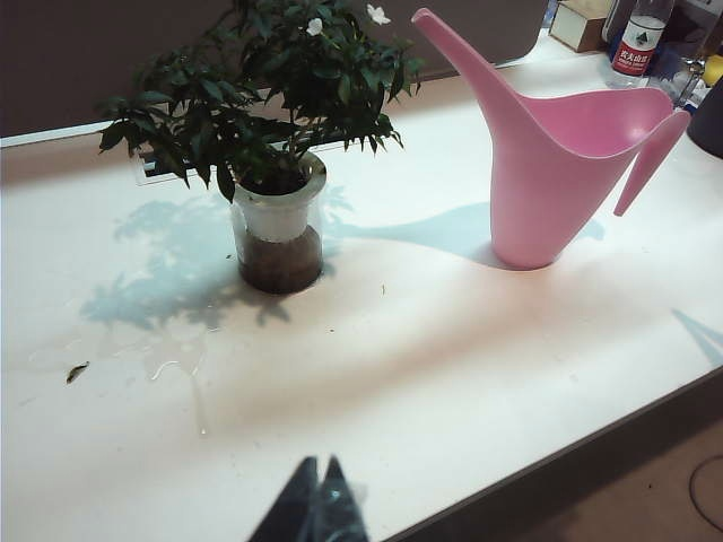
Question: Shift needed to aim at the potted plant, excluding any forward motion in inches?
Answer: Left: 1.8 inches, then up: 1.3 inches.

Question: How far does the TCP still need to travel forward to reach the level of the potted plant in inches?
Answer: Roughly 15.5 inches.

